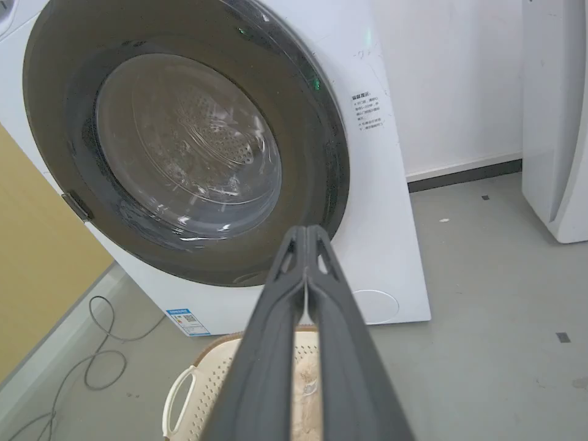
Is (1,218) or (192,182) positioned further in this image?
(1,218)

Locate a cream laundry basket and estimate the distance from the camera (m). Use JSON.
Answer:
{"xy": [198, 380], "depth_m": 0.559}

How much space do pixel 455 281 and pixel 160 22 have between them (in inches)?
28.26

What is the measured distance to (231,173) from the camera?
519 millimetres

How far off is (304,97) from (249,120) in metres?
0.133

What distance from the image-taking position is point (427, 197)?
953 mm

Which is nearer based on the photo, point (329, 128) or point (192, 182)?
point (329, 128)

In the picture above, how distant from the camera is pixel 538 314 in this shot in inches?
21.96

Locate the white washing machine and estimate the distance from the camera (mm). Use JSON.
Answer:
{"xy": [382, 202], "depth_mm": 447}

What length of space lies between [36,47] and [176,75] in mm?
170

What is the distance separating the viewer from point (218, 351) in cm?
59.2

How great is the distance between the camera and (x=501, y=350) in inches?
20.95

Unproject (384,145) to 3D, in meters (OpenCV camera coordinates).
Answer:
(0.118, -0.099, 0.393)

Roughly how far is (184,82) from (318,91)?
0.693ft

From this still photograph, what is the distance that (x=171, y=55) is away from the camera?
1.218 ft

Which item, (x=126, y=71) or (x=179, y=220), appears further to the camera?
(x=179, y=220)

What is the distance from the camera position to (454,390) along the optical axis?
0.511m

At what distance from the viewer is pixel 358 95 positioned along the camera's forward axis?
362 mm

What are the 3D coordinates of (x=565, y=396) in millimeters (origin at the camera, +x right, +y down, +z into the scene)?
(421, 275, 445)
